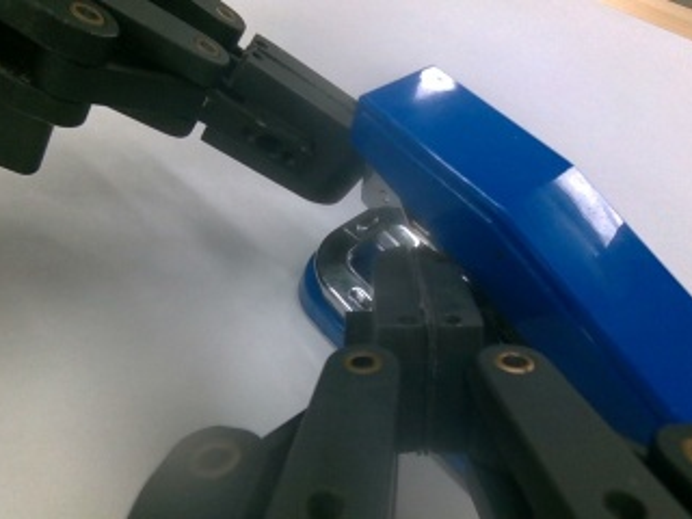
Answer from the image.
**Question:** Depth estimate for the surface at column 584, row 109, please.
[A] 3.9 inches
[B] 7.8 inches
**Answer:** B

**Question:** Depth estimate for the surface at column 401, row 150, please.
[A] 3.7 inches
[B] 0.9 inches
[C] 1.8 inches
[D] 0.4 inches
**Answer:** A

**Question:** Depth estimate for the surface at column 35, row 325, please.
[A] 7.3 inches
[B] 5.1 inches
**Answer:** B

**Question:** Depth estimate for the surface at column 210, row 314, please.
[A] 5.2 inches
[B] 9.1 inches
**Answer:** A

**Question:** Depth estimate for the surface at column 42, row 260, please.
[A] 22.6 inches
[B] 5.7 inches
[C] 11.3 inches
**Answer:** B

